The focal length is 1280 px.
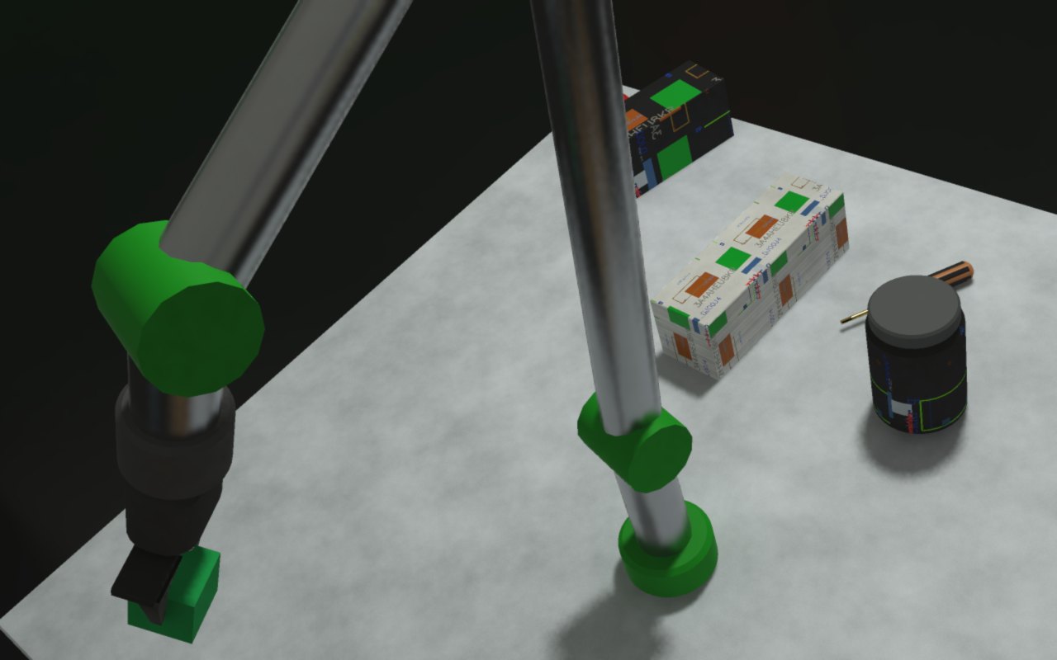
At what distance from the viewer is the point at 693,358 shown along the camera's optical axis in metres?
1.138

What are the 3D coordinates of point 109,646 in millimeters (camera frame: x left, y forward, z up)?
(357, 1096, -270)

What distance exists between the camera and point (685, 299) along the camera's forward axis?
111.4cm

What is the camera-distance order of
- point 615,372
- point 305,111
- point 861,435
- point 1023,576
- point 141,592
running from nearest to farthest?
point 305,111 < point 141,592 < point 615,372 < point 1023,576 < point 861,435

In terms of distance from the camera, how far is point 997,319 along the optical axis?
1.101 metres

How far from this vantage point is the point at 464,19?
290.1 centimetres

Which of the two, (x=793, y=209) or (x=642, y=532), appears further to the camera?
(x=793, y=209)

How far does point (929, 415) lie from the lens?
3.325ft

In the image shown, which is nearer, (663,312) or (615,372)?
(615,372)

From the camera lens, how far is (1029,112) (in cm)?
219.7

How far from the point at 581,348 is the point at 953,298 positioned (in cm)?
35.8

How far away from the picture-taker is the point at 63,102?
310.6 centimetres

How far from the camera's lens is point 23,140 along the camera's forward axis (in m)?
3.024

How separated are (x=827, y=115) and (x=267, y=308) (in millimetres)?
1076

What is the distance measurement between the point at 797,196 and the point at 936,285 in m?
0.213

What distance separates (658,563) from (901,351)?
0.244 metres

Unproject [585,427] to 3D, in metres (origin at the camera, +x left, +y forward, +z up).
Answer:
(-0.041, 0.907, -0.069)

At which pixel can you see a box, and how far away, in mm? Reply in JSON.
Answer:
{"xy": [675, 123], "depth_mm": 1314}
